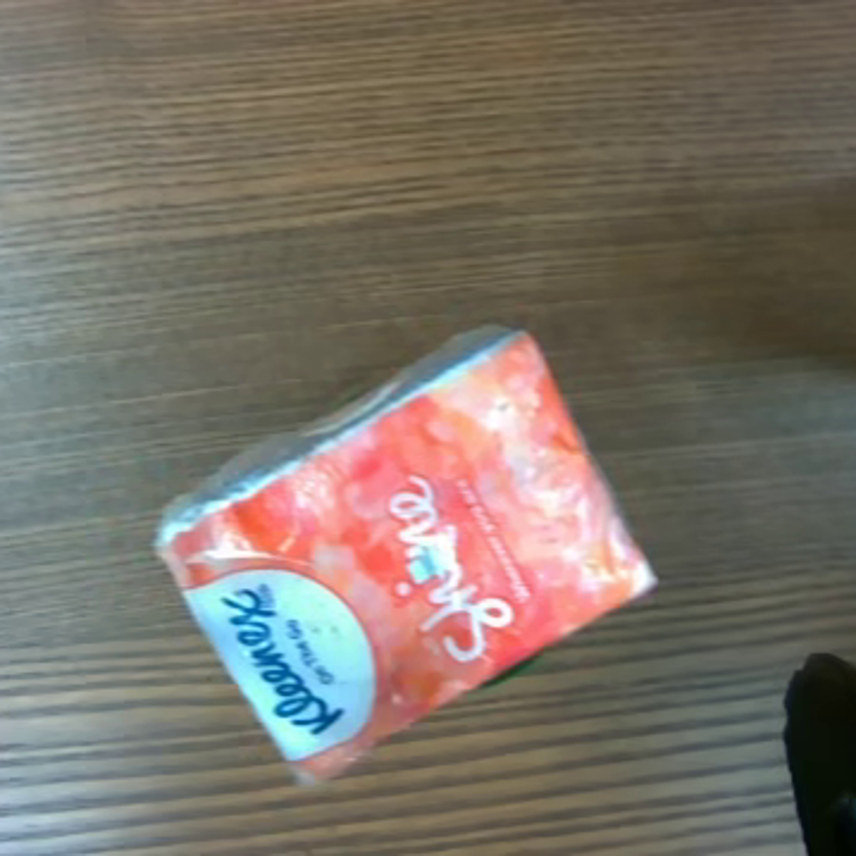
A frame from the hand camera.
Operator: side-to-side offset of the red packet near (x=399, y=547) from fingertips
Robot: 0.2 centimeters right
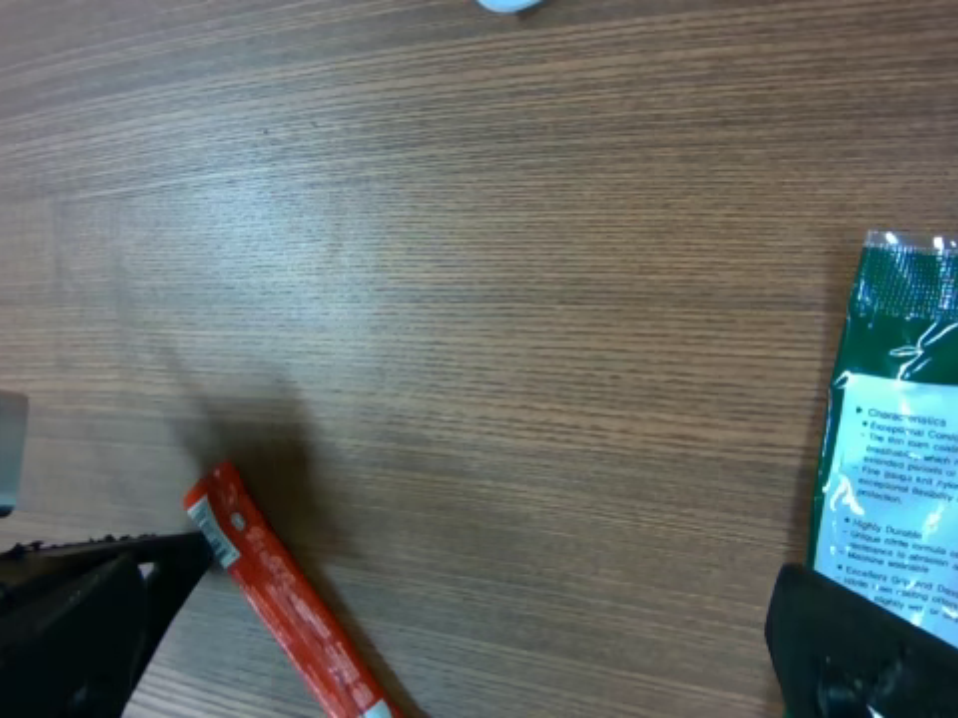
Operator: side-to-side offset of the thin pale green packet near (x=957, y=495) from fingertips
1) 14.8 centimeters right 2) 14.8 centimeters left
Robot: 1
